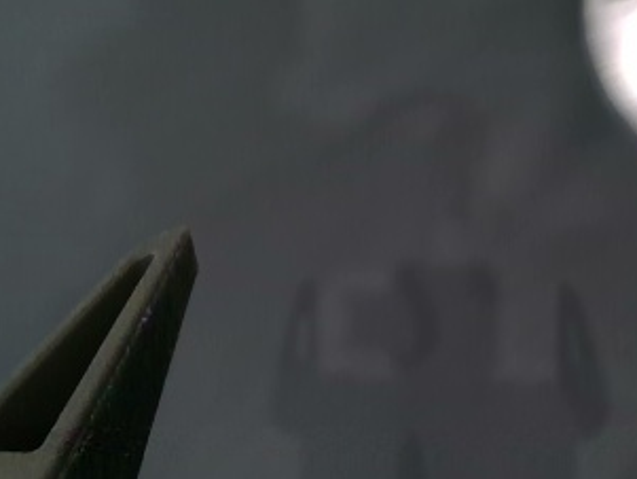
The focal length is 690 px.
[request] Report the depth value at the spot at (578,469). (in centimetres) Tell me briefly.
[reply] That's 25.9 centimeters.
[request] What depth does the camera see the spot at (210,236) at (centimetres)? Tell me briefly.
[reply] It's 27.7 centimeters away.
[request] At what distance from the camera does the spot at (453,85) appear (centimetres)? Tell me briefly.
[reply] Somewhere near 26.7 centimeters.
